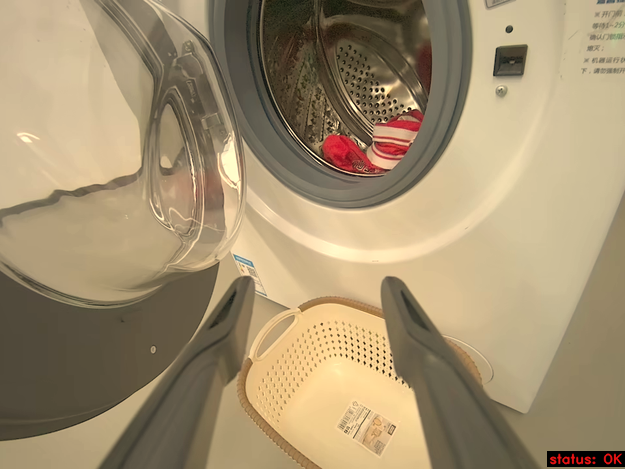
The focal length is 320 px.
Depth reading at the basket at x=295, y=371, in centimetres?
55.4 centimeters
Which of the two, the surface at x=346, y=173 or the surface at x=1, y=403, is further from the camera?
The surface at x=346, y=173
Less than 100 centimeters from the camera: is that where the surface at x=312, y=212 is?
Yes
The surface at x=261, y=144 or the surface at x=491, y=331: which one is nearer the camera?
The surface at x=491, y=331
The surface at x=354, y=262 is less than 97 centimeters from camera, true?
Yes
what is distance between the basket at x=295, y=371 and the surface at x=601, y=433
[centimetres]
46.8 centimeters
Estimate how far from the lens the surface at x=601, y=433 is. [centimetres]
42.2 centimeters
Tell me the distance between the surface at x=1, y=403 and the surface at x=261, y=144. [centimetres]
42.0 centimeters
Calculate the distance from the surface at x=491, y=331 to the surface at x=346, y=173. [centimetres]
31.6 centimeters
